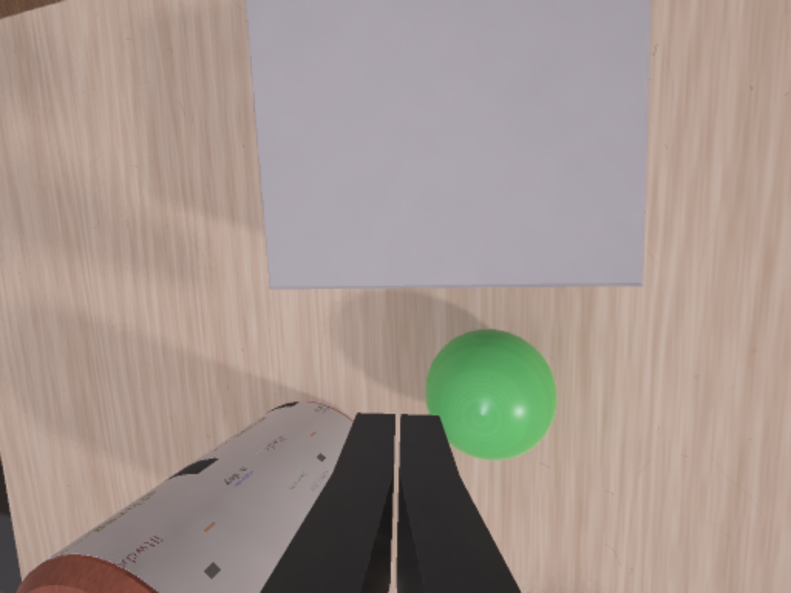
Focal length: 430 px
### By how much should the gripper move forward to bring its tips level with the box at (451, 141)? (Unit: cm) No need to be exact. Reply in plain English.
In the gripper's forward direction, the gap from the tips to the box measures 2 centimeters.

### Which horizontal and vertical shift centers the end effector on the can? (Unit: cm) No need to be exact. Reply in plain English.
For a straight-on approach to the can, shift the end effector 5 centimeters to the left and 3 centimeters down.

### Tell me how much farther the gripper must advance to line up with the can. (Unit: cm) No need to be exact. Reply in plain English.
Looking down the gripper's axis, the fingertips are behind the can by 2 centimeters.

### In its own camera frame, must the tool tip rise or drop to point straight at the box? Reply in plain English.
To aim directly at the box, the end effector must shift, in its own camera frame, up.

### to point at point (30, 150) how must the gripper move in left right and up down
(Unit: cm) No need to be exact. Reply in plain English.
Centering the claw on point (30, 150) means moving it 20 centimeters to the left and 7 centimeters up.

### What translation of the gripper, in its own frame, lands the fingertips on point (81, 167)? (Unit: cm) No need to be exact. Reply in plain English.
Using the gripper's own axes, the move from the fingertips to point (81, 167) is 17 centimeters to the left, 6 centimeters up and 16 centimeters forward.

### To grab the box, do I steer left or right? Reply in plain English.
With respect to the fingers, the box is located on the right.

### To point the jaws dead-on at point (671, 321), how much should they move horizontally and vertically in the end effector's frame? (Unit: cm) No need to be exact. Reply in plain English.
Aiming the tool tip at point (671, 321) without moving forward requires 9 centimeters to the right and 1 centimeter up.

